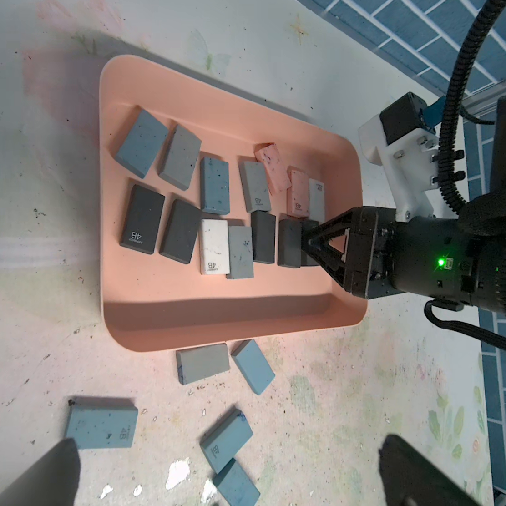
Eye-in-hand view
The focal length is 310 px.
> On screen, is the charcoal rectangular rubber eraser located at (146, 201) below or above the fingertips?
above
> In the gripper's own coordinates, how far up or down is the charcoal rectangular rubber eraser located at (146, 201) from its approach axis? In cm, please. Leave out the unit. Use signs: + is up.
2.4
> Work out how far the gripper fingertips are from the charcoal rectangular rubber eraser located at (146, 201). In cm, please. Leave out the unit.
18.2
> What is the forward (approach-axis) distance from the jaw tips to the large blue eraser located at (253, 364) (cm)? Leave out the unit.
15.3
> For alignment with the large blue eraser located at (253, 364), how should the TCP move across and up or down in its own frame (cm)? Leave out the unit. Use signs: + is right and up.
(2.2, -11.5)
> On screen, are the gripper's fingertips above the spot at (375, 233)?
no
